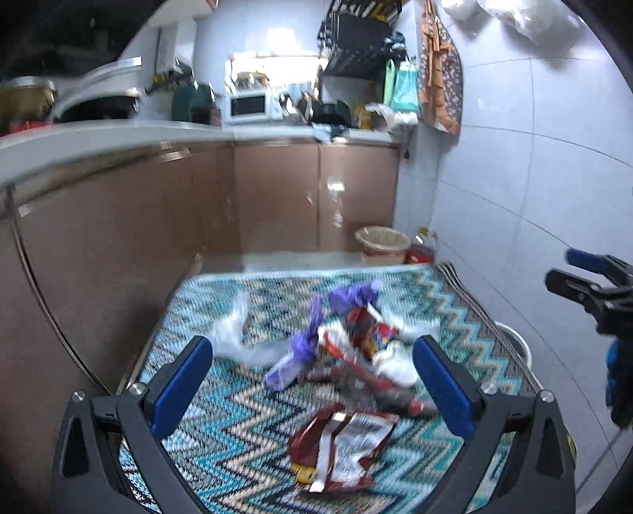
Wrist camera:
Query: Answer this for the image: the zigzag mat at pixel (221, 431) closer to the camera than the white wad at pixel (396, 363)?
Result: yes
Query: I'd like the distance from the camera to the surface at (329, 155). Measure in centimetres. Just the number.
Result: 117.9
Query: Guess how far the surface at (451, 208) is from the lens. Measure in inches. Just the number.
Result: 40.1
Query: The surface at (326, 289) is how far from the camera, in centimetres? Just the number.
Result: 45.0
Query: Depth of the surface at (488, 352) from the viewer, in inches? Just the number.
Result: 11.8
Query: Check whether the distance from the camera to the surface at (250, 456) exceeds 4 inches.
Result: yes
